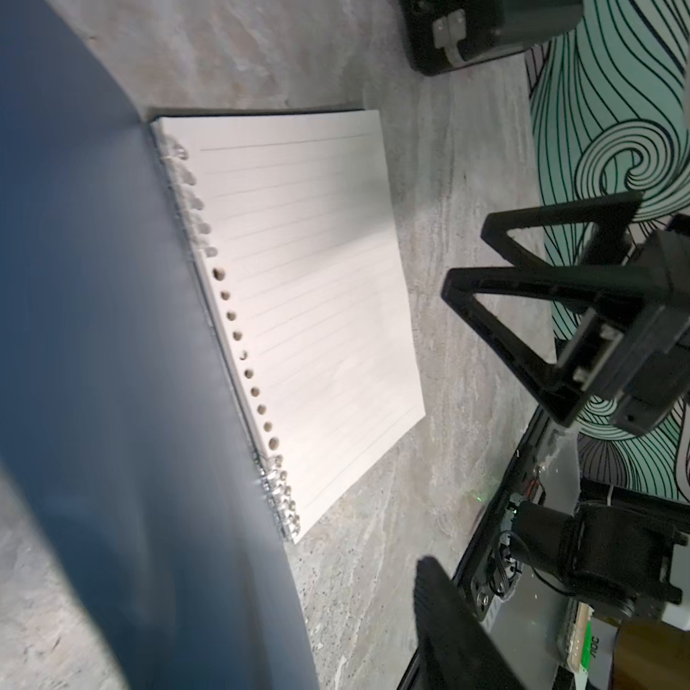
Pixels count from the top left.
Would nudging the camera leftward bring the spiral binding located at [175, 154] closer to the middle of the view?
=> yes
Looking at this photo's reflection in a mirror, which side of the picture is the spiral binding on, left or right?
=> right
